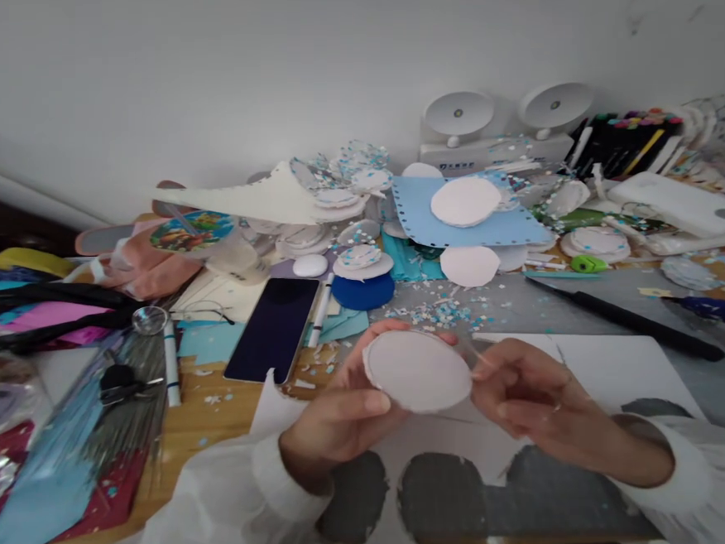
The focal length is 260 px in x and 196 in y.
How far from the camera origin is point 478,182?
0.31 meters

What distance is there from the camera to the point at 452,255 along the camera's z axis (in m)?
0.32

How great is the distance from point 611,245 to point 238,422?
1.711 ft

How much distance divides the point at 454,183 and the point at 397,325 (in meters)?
0.25

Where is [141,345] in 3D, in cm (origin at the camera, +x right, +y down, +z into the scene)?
(-27.4, 12.2, 36.7)

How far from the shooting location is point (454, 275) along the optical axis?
1.078 feet

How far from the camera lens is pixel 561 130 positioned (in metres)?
0.38

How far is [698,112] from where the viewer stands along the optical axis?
0.30 m

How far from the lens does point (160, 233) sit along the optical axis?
31.3cm

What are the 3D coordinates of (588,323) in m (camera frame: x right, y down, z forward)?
(0.264, 0.079, 0.277)

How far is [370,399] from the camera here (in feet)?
0.49

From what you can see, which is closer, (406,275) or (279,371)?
(279,371)

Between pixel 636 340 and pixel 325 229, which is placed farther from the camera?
pixel 325 229

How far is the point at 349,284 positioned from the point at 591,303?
0.995 feet

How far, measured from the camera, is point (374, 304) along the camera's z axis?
1.122ft

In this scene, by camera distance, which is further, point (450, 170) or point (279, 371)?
point (450, 170)

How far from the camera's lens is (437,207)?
0.33 metres

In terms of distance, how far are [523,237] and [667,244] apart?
21.2 cm

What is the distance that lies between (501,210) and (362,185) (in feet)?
0.65

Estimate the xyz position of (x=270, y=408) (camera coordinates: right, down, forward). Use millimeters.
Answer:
(-88, 178, 275)

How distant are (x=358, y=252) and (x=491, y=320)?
0.21 metres
